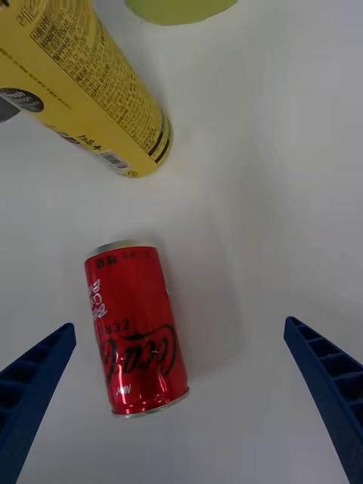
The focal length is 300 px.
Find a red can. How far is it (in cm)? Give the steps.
Location: (135, 330)
Edge pixels: (117, 242), (153, 412)
Apparent size = √((153 − 117)² + (412 − 242)²) = 174 px
Real size ≈ 10.4 cm
Distance = focal length × real size ÷ apparent size = 300 × 10.4 ÷ 174 = 17.9 cm
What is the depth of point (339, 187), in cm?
19.8
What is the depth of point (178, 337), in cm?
22.0
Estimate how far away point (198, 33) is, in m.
0.248
